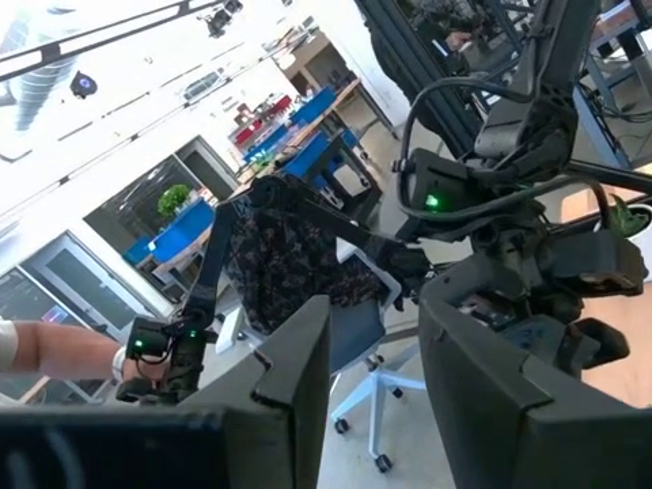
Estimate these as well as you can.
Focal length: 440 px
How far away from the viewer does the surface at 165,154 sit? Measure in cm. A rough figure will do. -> 513 centimeters
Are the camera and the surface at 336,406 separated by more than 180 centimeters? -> yes
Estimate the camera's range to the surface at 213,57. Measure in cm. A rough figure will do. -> 523 centimeters
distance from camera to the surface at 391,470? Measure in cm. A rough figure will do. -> 171 centimeters
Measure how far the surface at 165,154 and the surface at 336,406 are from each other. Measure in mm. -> 3935 millimeters
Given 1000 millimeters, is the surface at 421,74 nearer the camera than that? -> yes
